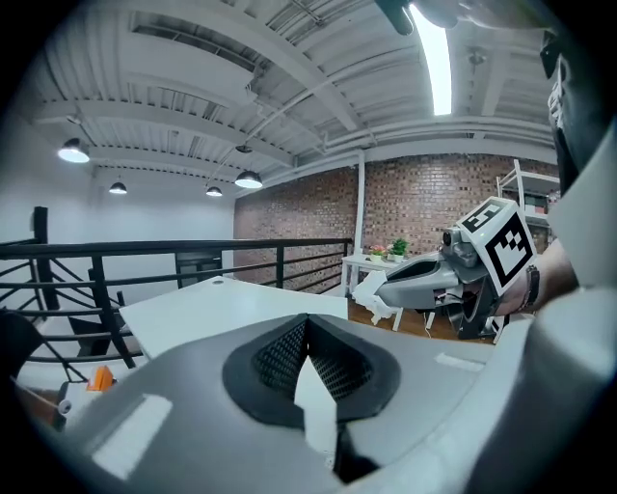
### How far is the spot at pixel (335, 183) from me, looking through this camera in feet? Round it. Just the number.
9

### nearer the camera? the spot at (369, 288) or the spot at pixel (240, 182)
spot at (369, 288)

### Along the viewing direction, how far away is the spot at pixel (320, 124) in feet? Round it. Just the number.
7

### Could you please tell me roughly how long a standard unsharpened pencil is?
A standard unsharpened pencil is about 19 centimetres long.

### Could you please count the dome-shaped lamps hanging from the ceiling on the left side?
There are four dome-shaped lamps hanging there.

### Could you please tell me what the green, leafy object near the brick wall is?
It is a small potted plant.

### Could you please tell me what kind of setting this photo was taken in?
An indoor loft-style room

